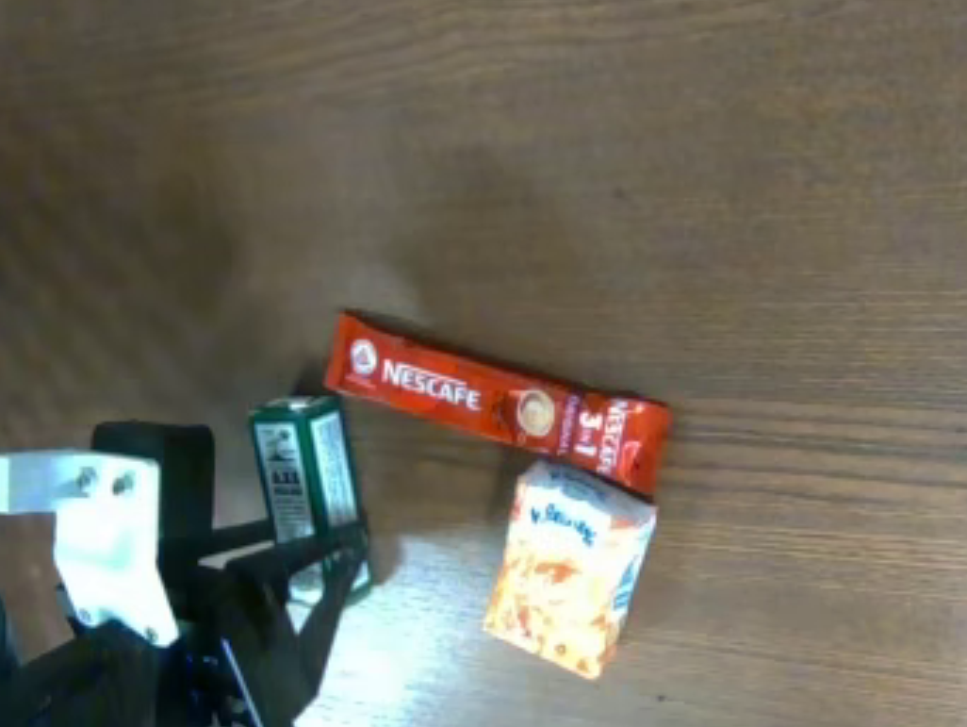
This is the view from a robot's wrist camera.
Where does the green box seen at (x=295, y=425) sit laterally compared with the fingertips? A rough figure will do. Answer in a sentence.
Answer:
My estimate is 126 mm left.
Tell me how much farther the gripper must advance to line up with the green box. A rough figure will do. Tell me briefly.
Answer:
Something like 269 mm.
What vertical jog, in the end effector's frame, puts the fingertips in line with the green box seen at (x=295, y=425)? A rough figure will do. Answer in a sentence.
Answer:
It's 124 mm down in the gripper's frame.
